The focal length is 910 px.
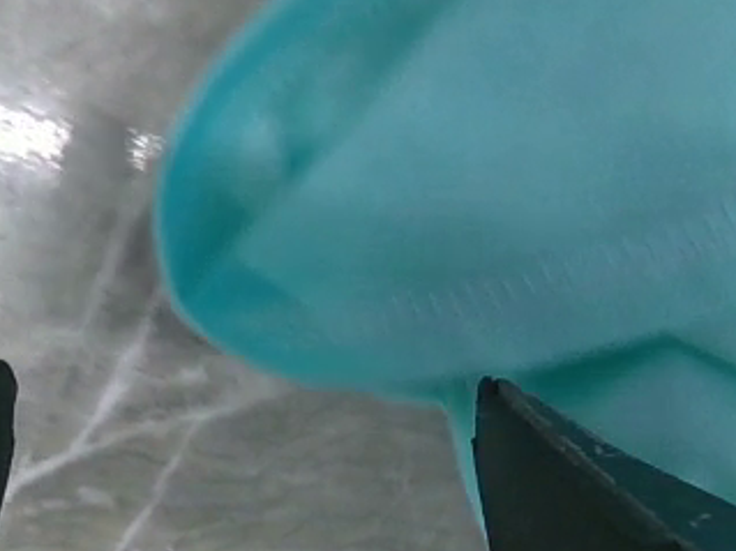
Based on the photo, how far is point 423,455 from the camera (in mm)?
202

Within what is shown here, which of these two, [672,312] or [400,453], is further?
[400,453]

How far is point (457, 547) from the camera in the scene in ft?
0.703

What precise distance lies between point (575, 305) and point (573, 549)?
0.219 ft

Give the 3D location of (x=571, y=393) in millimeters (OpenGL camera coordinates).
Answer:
(38, -22, -174)

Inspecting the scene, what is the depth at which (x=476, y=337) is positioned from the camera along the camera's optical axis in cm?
16.5

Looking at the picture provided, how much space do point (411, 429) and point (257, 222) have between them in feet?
0.210

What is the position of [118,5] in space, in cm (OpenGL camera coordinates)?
(-4.4, 4.8, -15.7)

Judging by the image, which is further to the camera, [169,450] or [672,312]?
[169,450]

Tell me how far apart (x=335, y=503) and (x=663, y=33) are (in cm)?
12.0

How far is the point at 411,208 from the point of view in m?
0.160

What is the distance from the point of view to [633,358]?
0.173 metres

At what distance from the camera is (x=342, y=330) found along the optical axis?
6.53 inches

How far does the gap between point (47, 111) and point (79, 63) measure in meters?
0.011

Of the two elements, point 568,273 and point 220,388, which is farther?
point 220,388

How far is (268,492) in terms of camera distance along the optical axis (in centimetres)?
20.3

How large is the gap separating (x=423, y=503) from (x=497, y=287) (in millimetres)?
68

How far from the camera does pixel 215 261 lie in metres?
0.166

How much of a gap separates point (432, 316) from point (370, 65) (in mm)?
46

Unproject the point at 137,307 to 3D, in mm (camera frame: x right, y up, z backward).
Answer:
(-47, -7, -181)

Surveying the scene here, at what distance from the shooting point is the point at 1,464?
137 mm
